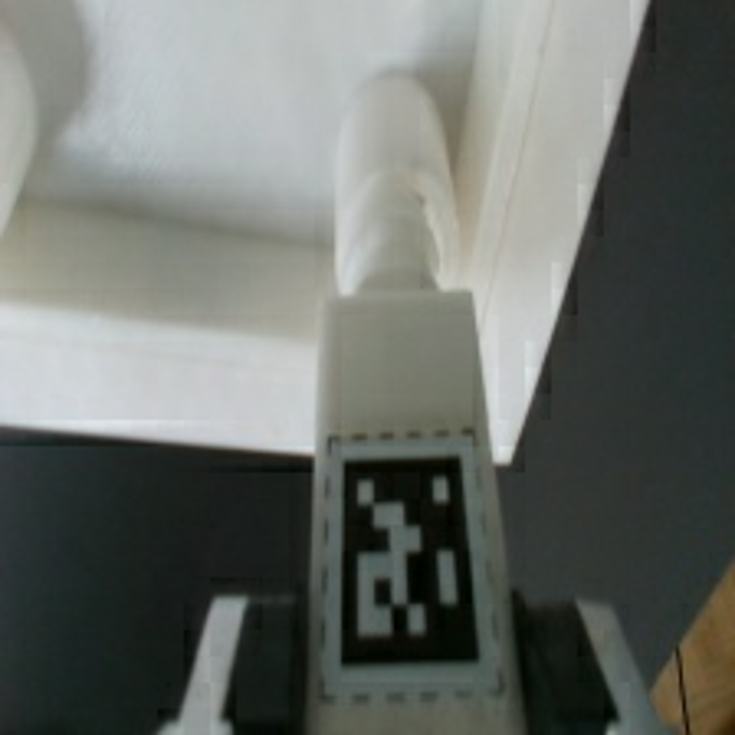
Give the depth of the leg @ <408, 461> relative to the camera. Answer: 0.078 m
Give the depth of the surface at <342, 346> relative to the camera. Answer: 0.084 m
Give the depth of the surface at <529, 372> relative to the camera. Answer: 0.154 m
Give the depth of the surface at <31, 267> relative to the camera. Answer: 0.141 m
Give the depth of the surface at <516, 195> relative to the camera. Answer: 0.128 m
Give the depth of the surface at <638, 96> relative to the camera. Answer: 0.152 m
